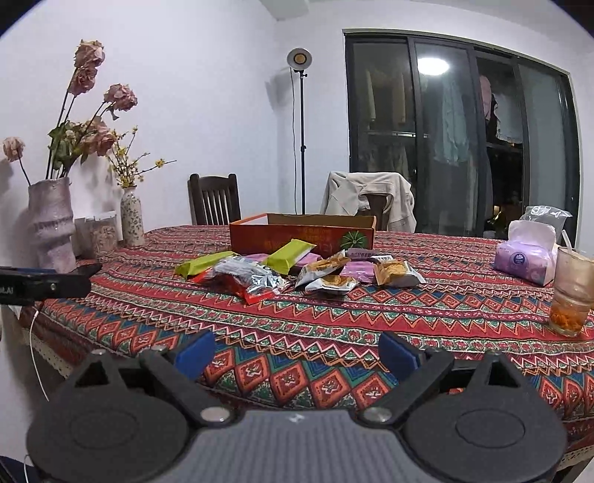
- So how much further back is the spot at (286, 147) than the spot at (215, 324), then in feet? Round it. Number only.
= 6
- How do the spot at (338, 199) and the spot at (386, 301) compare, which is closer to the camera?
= spot at (386, 301)
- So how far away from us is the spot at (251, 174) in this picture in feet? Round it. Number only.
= 6
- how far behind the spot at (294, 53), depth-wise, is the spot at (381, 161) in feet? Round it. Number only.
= 2
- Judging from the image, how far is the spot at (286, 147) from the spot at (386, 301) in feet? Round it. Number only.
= 7
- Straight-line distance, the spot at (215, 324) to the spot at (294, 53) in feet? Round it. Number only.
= 7
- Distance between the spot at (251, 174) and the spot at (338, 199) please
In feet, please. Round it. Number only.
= 2
